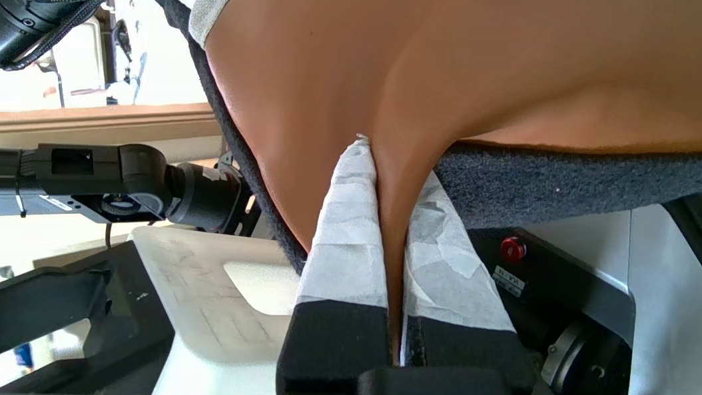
Identify whichever of the spot at (289, 82) and the spot at (482, 10) lies farther from the camera.
the spot at (289, 82)
The spot at (625, 371): more than 72 centimetres from the lens or not?
no
How far does the spot at (316, 58) lie from the point of view of this shot? Round it. Don't use digits.
seventeen centimetres
What's the distance from my viewpoint to the spot at (530, 66)? Round it. Don't use digits.
fourteen centimetres
How far does the spot at (685, 54) lie from the point of view of this shot? Round it. Don't use digits.
fifteen centimetres
